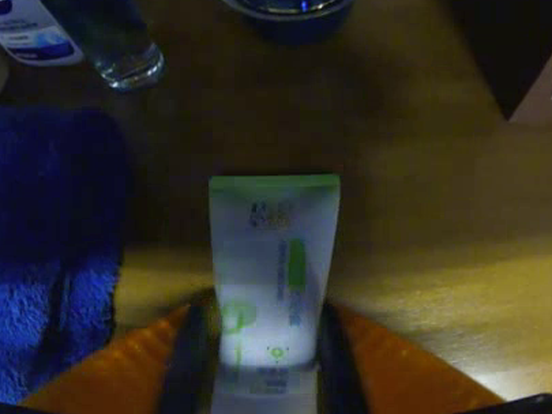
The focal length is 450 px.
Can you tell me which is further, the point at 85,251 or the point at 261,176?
the point at 261,176

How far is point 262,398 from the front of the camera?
13.5 cm

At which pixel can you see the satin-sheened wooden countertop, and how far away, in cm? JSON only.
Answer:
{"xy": [541, 259], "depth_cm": 16.9}

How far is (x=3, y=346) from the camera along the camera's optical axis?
4.89 inches

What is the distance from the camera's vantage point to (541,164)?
0.183 meters

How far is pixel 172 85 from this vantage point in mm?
222

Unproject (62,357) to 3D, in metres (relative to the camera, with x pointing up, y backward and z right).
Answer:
(-0.071, -0.153, -0.082)

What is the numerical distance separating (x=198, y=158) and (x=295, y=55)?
0.081m

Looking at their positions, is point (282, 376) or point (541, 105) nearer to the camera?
point (282, 376)

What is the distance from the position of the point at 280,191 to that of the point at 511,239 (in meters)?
0.104

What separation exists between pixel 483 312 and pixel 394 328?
0.038 m

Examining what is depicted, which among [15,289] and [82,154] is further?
[82,154]

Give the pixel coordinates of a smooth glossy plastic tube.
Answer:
[271,271]

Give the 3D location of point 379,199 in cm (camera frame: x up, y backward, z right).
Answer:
(0.3, -18.9, 4.4)

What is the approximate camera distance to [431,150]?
0.632ft

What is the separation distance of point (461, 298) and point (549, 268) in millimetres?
44

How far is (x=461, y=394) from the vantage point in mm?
89

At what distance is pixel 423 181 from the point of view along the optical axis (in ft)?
0.619

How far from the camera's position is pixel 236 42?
0.227m
